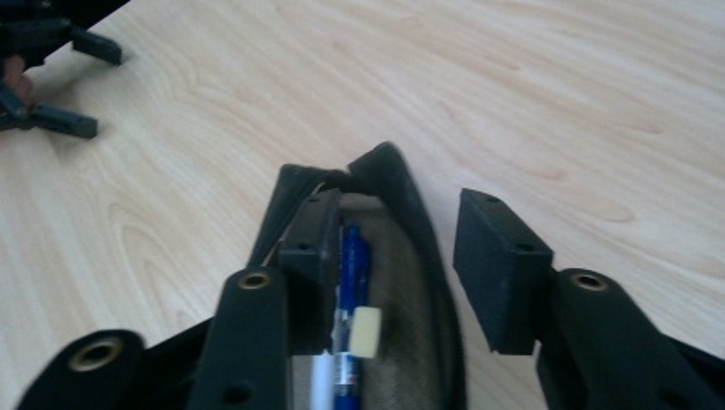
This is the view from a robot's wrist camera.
How wide does the small pale eraser measure in m?
Answer:
0.014 m
What distance separates the blue pen at (351,282) from the case at (402,257) in m?
Answer:
0.035 m
Quick one: the blue pen or the small pale eraser, which is farther out from the camera?
Answer:
The blue pen
The small pale eraser length in m?
Answer:
0.024 m
